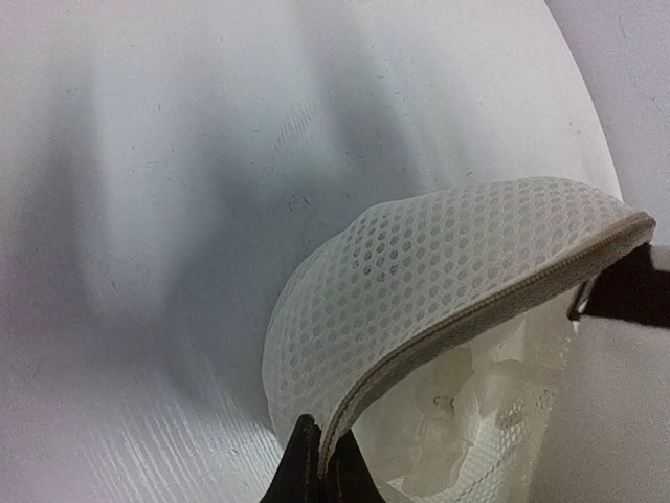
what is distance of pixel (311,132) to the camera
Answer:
Approximately 216 mm.
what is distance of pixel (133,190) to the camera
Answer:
Approximately 167 mm.
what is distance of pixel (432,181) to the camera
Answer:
Approximately 254 mm.
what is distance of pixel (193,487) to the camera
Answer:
Approximately 156 mm.
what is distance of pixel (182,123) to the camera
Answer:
Approximately 182 mm.
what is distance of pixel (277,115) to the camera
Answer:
Approximately 207 mm.
